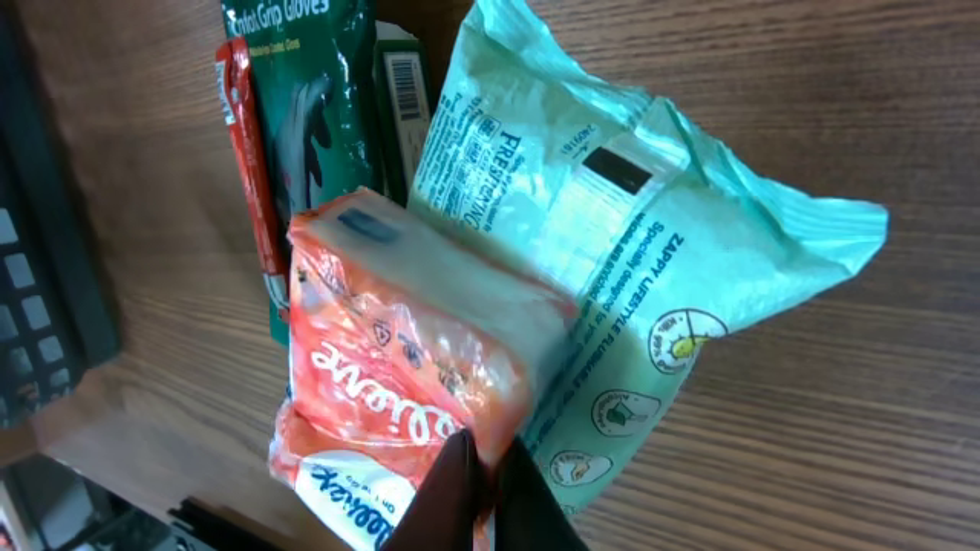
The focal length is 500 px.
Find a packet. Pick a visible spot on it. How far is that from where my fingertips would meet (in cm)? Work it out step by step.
Where the fingertips would meet: pixel (484, 456), depth ≈ 9.5 cm
Packet: pixel (573, 178), depth ≈ 8.3 cm
Ahead = object depth − fingertip depth = 8.3 − 9.5 = -1.2 cm
Right of the fingertips ≈ 1.5 cm
Down from the fingertips ≈ -5.1 cm
Total distance = √(ahead² + right² + down²) = √((-1.2)² + 1.5² + (-5.1)²) = 5.4 cm
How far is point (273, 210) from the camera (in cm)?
26.7
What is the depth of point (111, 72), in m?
0.338
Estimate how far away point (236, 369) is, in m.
0.371
